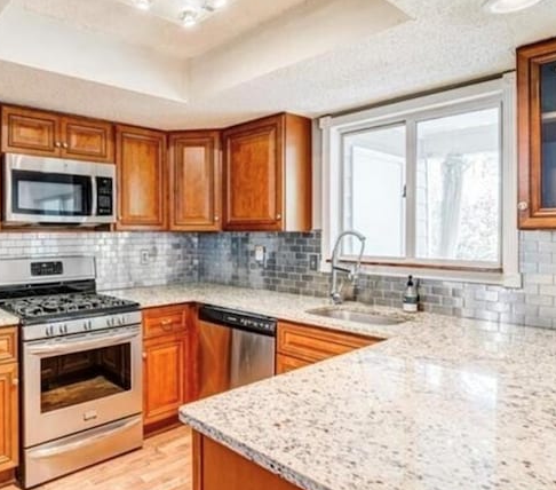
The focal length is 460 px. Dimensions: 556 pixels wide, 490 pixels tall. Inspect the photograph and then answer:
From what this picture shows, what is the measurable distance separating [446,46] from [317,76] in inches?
24.7

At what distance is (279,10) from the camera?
2.16 metres

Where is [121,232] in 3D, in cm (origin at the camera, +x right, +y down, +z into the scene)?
(-120, -9, 359)

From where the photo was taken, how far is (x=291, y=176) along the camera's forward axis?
315 cm

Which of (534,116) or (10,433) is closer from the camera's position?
(534,116)

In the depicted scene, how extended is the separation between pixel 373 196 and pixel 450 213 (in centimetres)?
57

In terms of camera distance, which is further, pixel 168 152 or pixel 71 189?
pixel 168 152

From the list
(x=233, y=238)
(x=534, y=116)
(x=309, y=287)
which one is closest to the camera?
(x=534, y=116)

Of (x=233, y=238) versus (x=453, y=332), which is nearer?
(x=453, y=332)

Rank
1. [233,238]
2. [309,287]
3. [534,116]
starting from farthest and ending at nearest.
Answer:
[233,238], [309,287], [534,116]

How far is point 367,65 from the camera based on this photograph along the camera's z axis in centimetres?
220

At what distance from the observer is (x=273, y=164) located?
10.4 ft

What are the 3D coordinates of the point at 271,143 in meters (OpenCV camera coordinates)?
(-0.04, -0.69, 3.17)

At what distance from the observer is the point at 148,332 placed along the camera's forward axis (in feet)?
9.72

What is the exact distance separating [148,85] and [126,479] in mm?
2159

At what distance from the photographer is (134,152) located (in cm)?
337

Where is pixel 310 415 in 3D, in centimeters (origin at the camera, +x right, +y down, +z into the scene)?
(8, 43, 115)

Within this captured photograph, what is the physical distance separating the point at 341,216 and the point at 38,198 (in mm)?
1928

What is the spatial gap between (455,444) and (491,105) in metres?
2.02

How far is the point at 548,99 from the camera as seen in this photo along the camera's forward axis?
1.87 metres

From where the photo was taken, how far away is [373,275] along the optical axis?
294 cm

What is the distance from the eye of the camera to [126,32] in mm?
2371

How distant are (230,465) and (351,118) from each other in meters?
2.42
